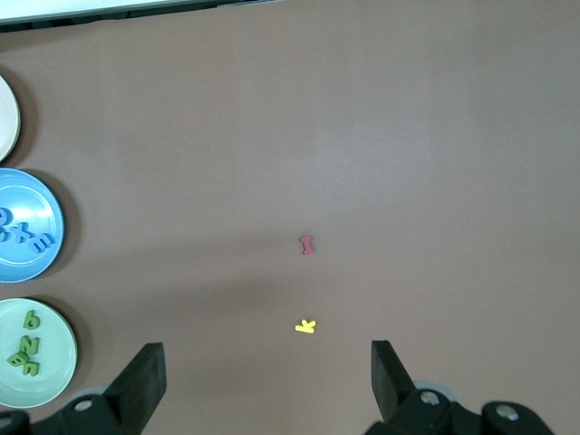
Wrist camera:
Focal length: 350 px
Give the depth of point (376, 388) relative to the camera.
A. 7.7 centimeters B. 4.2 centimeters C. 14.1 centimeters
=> C
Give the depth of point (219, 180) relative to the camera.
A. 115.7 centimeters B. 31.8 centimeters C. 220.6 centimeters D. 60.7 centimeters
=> D
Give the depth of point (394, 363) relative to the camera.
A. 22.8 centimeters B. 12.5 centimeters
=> B
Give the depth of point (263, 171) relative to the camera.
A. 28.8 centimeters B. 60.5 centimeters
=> B
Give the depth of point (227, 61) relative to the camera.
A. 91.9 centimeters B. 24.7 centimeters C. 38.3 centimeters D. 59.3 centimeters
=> D
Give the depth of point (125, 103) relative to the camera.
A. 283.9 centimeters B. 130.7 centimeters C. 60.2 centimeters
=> C
